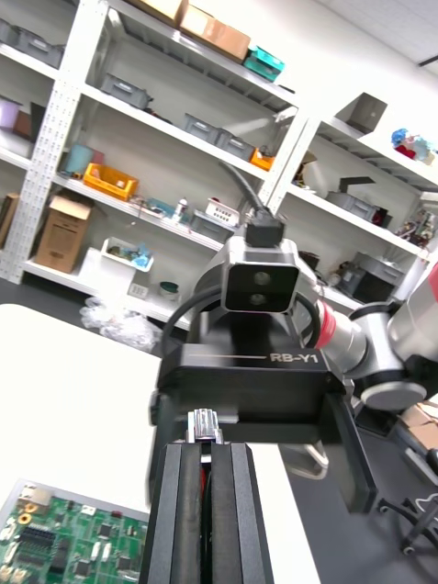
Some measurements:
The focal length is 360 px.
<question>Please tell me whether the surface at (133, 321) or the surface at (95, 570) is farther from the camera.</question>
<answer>That's the surface at (133, 321).</answer>
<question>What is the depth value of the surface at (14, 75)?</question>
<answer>7.8 feet.</answer>
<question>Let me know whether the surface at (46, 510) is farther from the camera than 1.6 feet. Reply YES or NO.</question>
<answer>NO</answer>
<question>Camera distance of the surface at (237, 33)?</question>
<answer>Maybe 6.7 feet.</answer>
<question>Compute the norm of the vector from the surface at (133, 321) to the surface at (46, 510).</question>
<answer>Best guess: 7.4 feet.</answer>
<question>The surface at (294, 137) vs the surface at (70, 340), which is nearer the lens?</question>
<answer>The nearer one is the surface at (70, 340).</answer>
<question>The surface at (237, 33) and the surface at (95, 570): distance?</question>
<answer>Looks like 8.1 feet.</answer>
